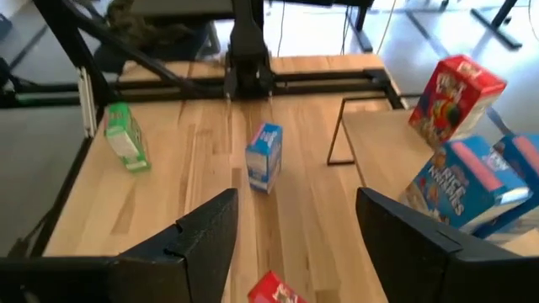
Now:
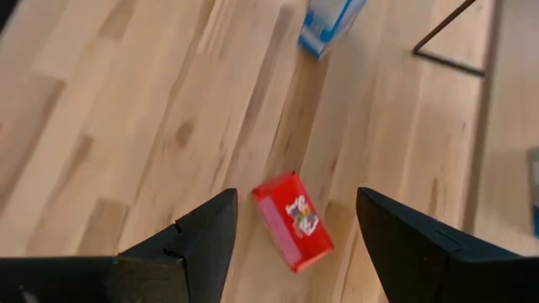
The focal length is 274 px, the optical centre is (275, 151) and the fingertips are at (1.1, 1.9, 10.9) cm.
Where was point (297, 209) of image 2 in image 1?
[280, 294]
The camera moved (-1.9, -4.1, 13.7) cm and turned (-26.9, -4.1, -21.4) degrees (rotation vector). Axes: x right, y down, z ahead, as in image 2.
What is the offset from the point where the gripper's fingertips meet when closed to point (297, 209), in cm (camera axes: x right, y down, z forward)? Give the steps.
In image 1: (280, 294)
Lens distortion: small
Corrected for the turn = (280, 294) rotated by (26.9, 4.1, 21.4) degrees = (274, 153)
Disparity in y = 153 − 209 = -56 px
Pixels from centre = 153 − 151 = 2 px
Depth = (focal length × move down − pixels from centre × move ahead) ÷ disparity = (274 × (-4.1) − 2 × 13.7) ÷ (-56) = (-1123.4 − 27.4) ÷ (-56) = -1150.8 ÷ (-56) = 20.6 cm
Right of the camera = (x − centre x) × depth ÷ focal length = (297 − 275) × 20.6 ÷ 274 = 1.7 cm
Down from the camera = (y − centre y) × depth ÷ focal length = (209 − 151) × 20.6 ÷ 274 = 4.4 cm
Offset = (right, down, depth) − fingertips = (1.7, 4.4, 20.6) − (1.1, 1.9, 10.9) = (0.6, 2.5, 9.7) cm
Between the fingers? no
